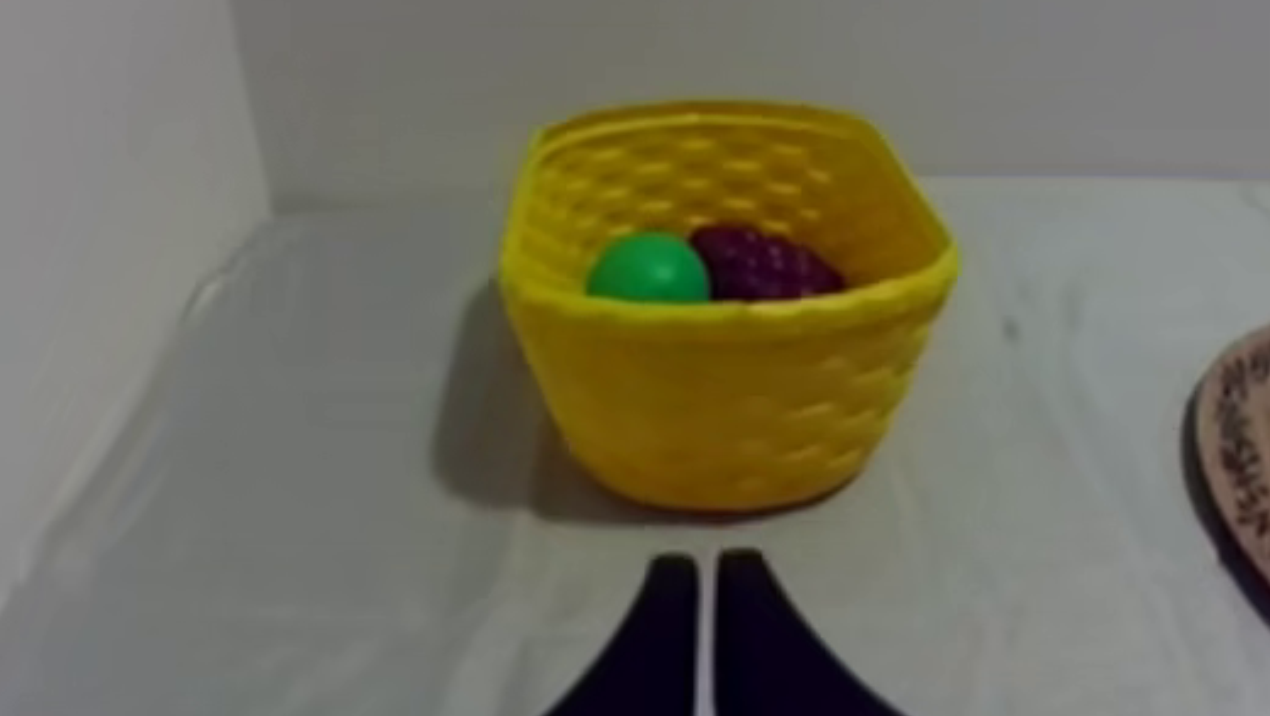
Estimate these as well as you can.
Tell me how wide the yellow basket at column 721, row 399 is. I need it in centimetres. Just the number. 16.5
